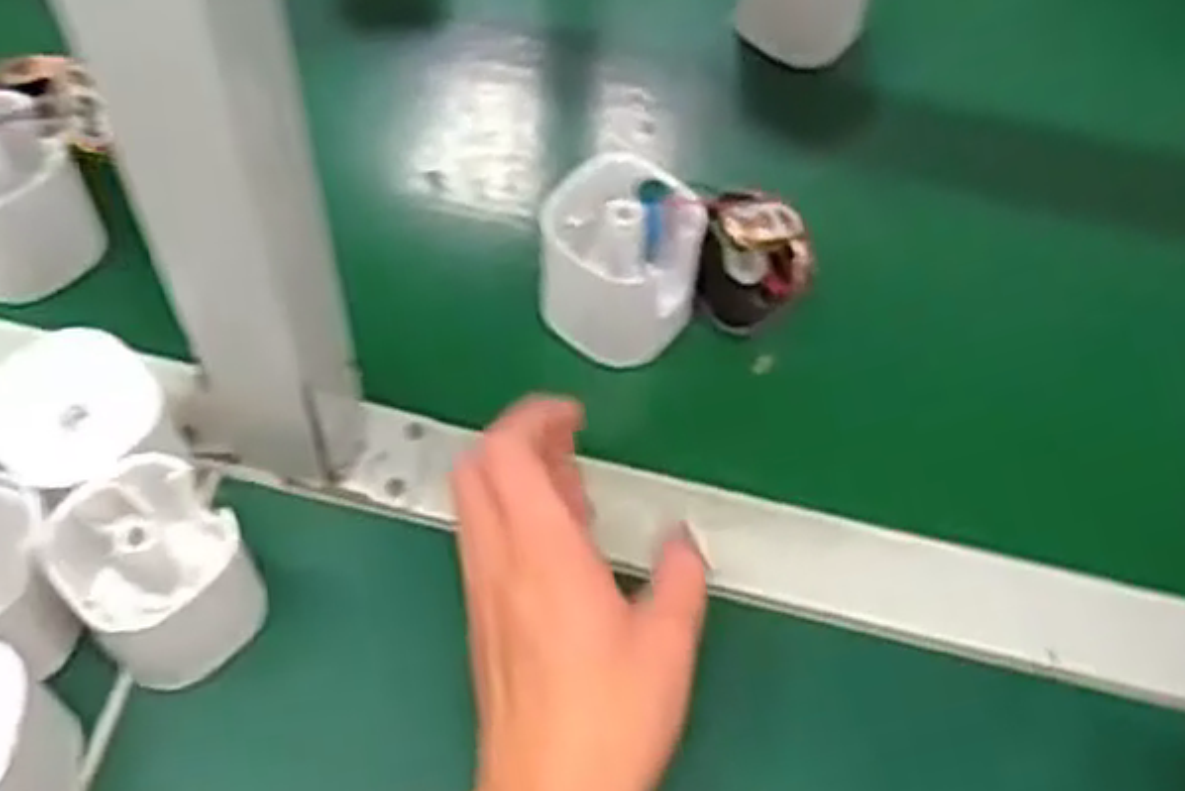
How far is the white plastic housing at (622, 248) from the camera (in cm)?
52.6
